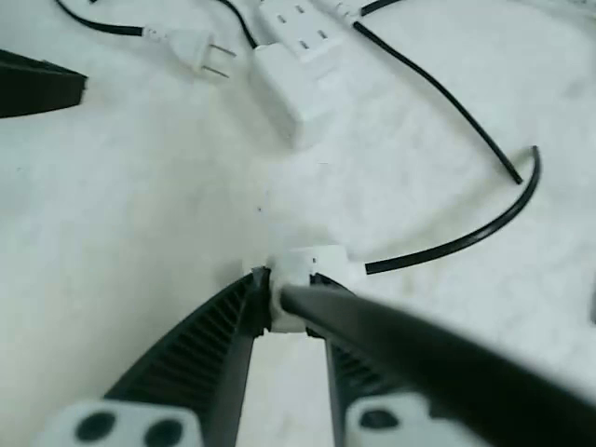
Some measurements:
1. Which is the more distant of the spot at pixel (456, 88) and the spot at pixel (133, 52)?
The farther one is the spot at pixel (133, 52).
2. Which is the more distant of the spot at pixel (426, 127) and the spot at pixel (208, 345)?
The farther one is the spot at pixel (426, 127).
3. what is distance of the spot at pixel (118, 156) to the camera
24.6cm from the camera.
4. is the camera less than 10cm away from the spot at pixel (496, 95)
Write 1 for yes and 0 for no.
0
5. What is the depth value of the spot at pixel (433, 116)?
Roughly 23.2cm from the viewpoint.
